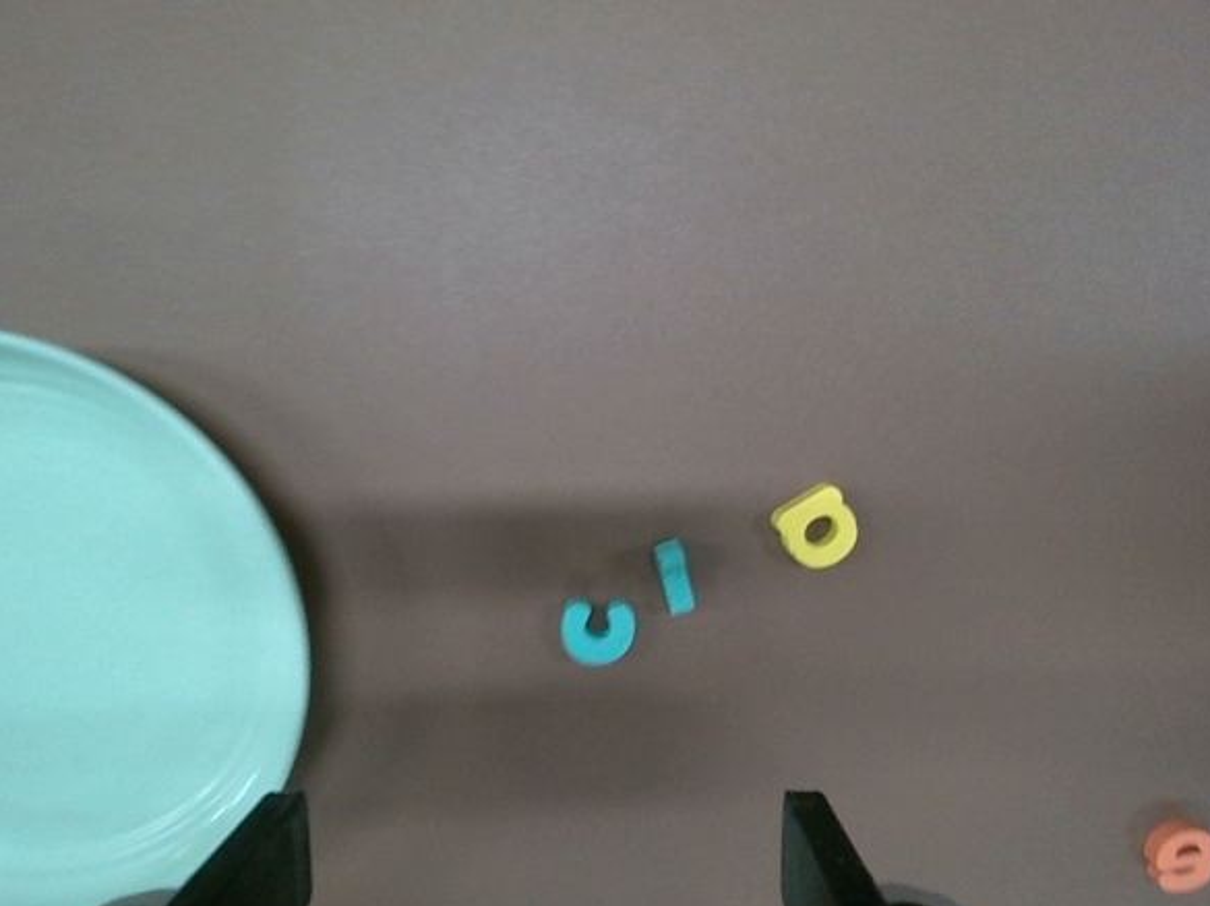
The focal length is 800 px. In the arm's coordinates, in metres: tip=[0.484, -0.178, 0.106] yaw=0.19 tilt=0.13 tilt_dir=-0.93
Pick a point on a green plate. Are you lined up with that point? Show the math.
Green plate: at (121, 660)
Going straight down, the gripper lands at: (548, 617)
Offset right in the picture ≈ -0.142 m
Offset up in the picture ≈ -0.007 m
Picture right, in the arm's axes = (cos(yaw), sin(yaw)) = (cos(0.19), sin(0.19)) = (0.982, 0.189)
Picture up, in the arm's axes = (-sin(yaw), cos(yaw)) = (-0.189, 0.982)
Move = offset right × picture right + offset up × picture up = -0.142 × (0.982, 0.189) + (-0.007) × (-0.189, 0.982) = (-0.138, -0.034) m
Target = tip + move = (0.484, -0.178) + (-0.138, -0.034) = (0.346, -0.212) m
Distance to move = √((-0.138)² + (-0.034)²) = 0.142 m
Lined up (within 0.02 m)? 0.142 ≥ 0.02, so no
